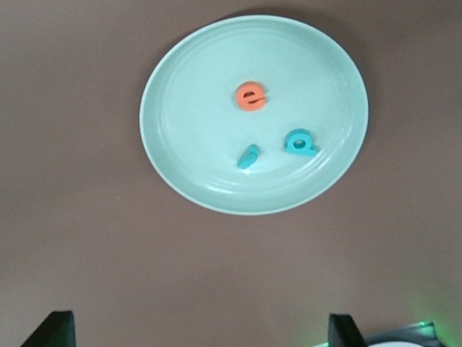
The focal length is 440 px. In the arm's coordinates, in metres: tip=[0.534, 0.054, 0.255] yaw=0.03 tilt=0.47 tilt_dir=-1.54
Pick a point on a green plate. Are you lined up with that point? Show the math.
Green plate: pixel (186, 163)
Spot straight below the gripper: (217, 72)
Error right in the picture ~ -0.033 m
Error up in the picture ~ -0.092 m
Picture right, in the arm's axes = (cos(yaw), sin(yaw)) = (cos(0.03), sin(0.03)) = (1.000, 0.030)
Picture up, in the arm's axes = (-sin(yaw), cos(yaw)) = (-0.030, 1.000)
Move = error right * picture right + error up * picture up = -0.033 * (1.000, 0.030) + (-0.092) * (-0.030, 1.000) = (-0.030, -0.093) m
Goal = tip + move = (0.534, 0.054) + (-0.030, -0.093) = (0.504, -0.039) m
Distance to move = sqrt((-0.030)**2 + (-0.093)**2) = 0.098 m
Lined up (within 0.02 m)? 0.098 >= 0.02, so no
